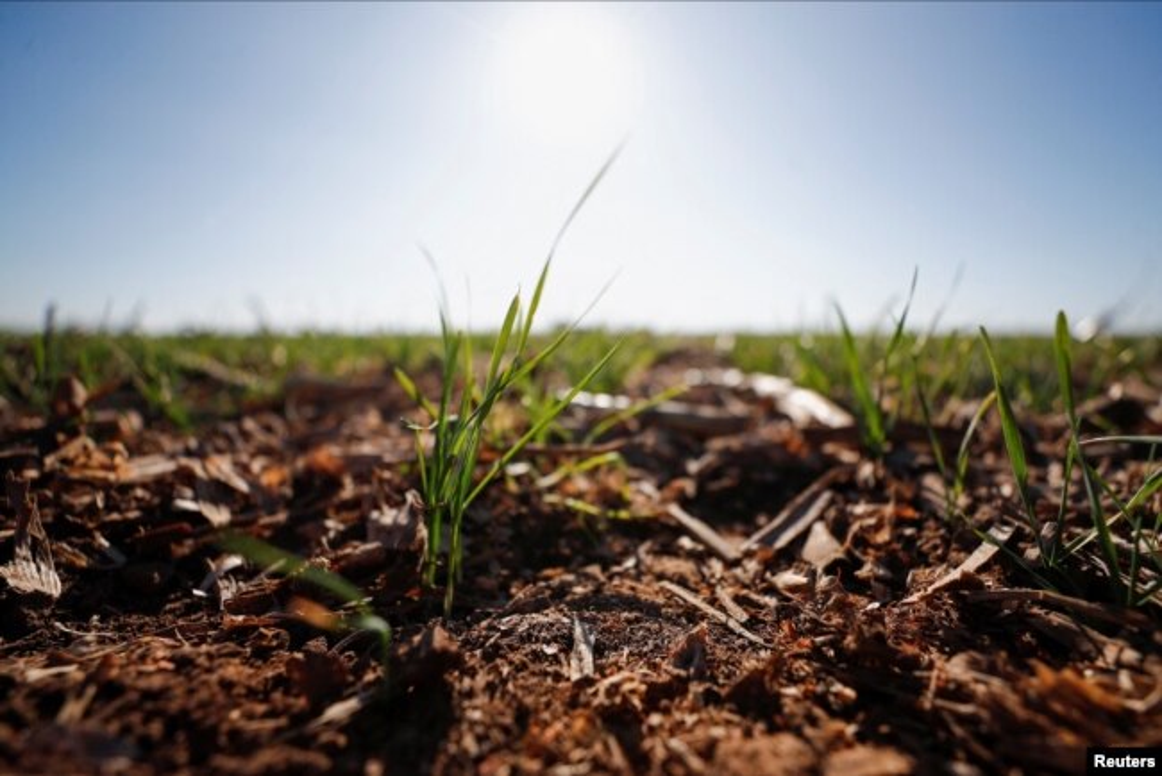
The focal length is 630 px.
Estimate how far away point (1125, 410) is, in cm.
35.1
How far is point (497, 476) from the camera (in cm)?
27.8
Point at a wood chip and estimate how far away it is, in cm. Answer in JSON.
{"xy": [798, 514], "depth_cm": 25.8}
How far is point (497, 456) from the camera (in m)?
0.277
